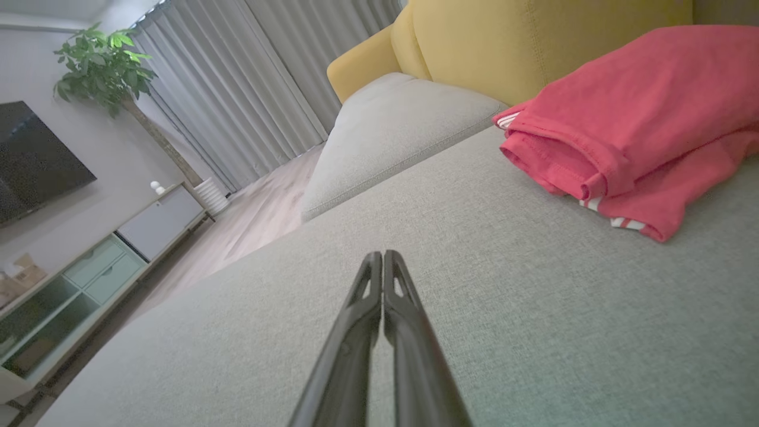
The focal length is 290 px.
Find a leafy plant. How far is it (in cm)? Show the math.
Position in the image: (103, 65)
Edges: (61, 98), (133, 49)
Size in pixels = √((133 - 61)² + (98 - 49)²) = 87 px
True size ≈ 74.1 cm
Depth = focal length · true size / size in pixels = 290 · 74.1 / 87 = 247.0 cm
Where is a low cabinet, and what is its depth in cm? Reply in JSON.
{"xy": [89, 267], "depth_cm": 175.7}
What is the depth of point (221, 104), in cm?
334.9
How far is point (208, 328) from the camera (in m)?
0.34
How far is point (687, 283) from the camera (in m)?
0.14
